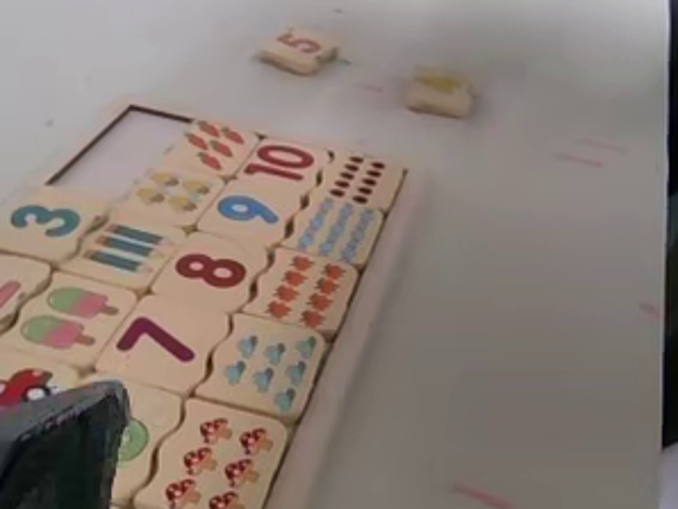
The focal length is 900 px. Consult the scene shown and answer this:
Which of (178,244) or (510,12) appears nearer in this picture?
(178,244)

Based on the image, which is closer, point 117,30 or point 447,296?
point 447,296

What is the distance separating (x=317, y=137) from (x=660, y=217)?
0.138 m

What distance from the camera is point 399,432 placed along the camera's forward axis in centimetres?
23.3

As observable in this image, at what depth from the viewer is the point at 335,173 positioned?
0.329 m

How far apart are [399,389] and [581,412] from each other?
52mm

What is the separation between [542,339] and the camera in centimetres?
27.4

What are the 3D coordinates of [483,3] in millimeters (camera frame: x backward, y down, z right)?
(-519, -142, 82)

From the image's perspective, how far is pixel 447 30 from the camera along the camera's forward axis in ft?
1.563

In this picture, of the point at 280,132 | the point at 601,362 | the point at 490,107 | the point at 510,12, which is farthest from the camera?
the point at 510,12

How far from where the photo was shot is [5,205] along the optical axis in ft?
0.957

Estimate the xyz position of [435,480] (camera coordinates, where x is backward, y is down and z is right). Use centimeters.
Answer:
(-22.1, 5.7, 2.4)

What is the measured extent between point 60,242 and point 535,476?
0.154 metres

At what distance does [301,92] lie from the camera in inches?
15.61

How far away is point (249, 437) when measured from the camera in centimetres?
21.9

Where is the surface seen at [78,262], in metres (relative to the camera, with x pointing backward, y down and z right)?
(-0.266, 0.003, -0.077)

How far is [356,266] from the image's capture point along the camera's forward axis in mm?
286

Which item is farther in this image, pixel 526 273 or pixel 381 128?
pixel 381 128

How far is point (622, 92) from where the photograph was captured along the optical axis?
438 millimetres

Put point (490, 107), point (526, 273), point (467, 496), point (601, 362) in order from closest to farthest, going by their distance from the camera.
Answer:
point (467, 496)
point (601, 362)
point (526, 273)
point (490, 107)

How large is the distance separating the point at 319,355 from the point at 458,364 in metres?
0.042

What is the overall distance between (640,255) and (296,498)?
17.3cm

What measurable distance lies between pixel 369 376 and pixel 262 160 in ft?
0.369
